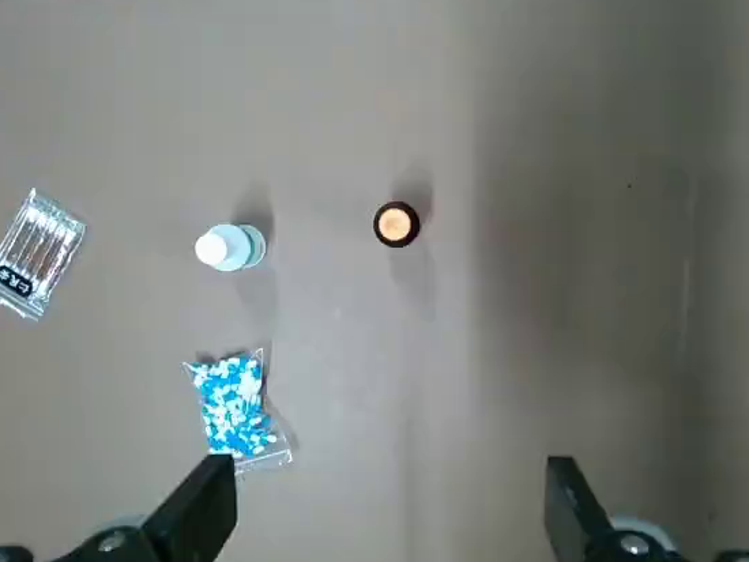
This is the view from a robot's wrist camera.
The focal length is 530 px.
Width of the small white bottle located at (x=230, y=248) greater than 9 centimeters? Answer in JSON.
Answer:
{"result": false}
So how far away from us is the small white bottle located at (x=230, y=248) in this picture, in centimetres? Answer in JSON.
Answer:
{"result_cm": 49.6}
